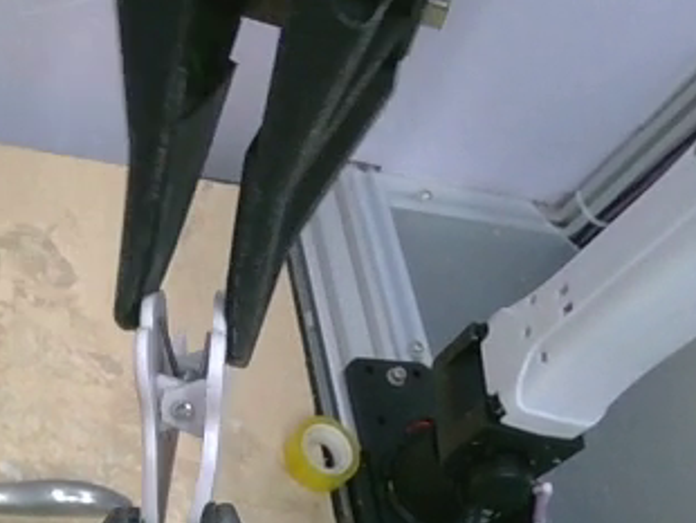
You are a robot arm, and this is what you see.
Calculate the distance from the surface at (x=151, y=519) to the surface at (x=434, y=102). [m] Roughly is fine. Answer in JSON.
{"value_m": 0.63}
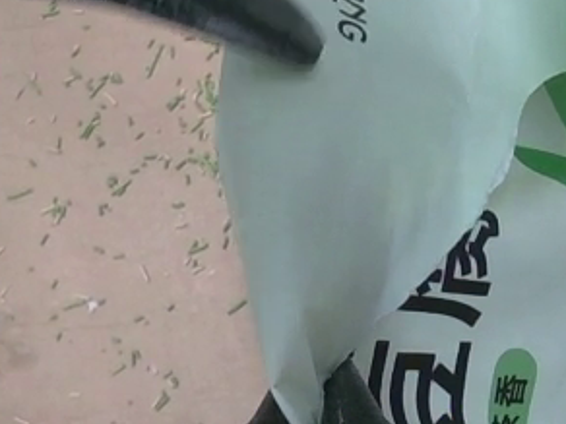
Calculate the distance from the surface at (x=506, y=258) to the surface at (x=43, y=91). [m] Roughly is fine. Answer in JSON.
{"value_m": 0.31}
